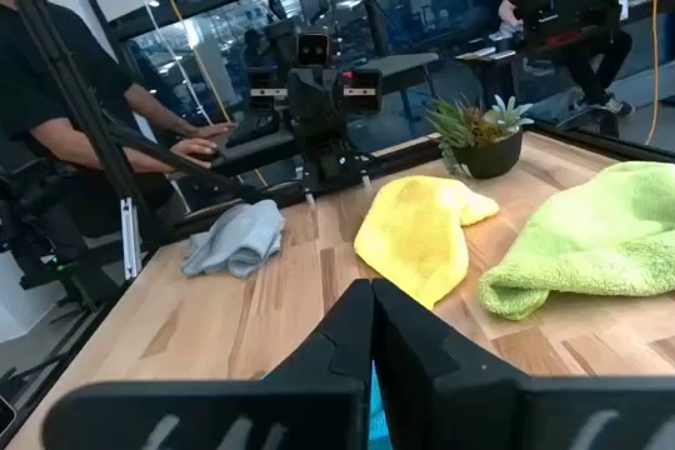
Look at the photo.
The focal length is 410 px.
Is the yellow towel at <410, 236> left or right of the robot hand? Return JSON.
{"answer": "right"}
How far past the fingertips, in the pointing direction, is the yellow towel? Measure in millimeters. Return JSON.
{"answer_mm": 334}
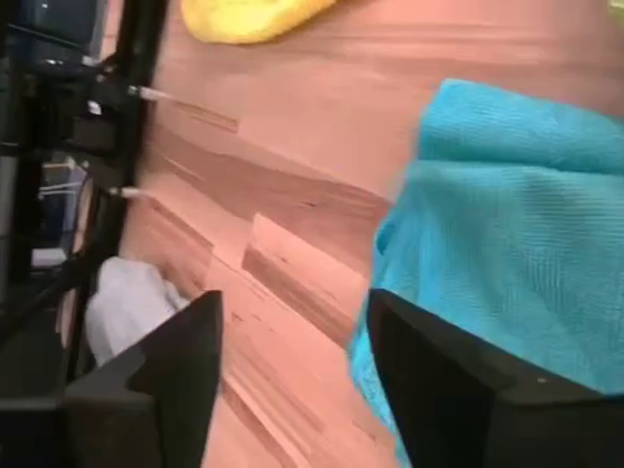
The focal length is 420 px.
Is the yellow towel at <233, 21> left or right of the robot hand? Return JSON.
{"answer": "left"}
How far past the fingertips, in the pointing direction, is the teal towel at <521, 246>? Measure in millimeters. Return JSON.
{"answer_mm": 47}
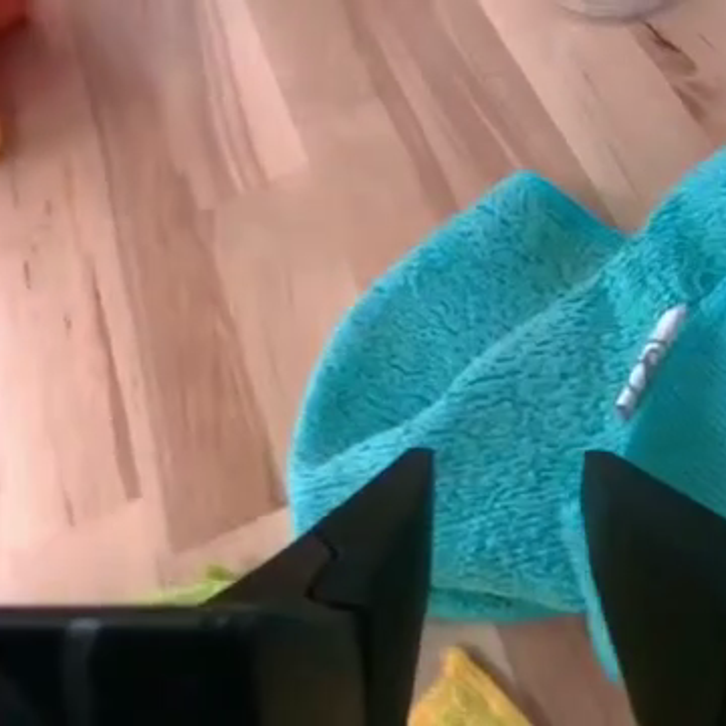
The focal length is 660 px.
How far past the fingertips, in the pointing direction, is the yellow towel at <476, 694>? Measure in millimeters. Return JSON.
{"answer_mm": 38}
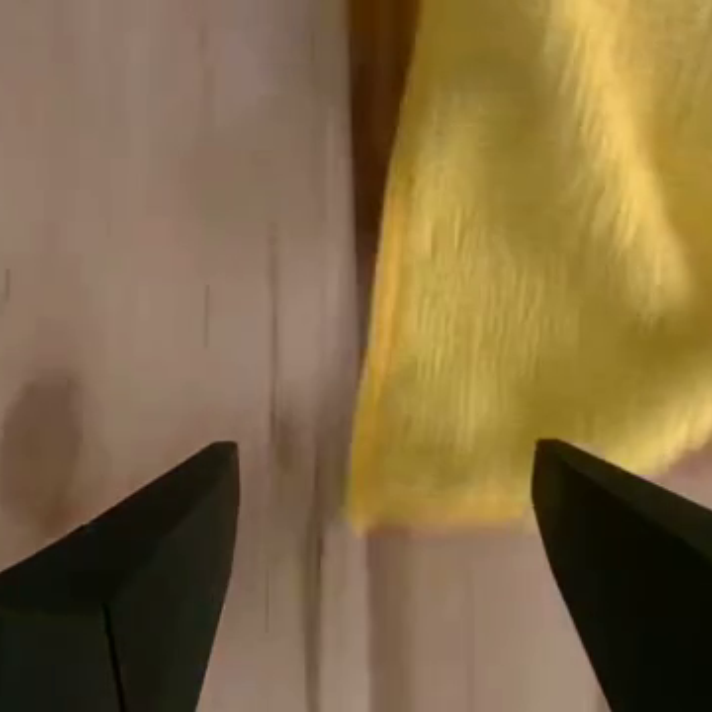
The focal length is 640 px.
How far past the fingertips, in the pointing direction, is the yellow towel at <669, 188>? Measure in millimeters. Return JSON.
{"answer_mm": 38}
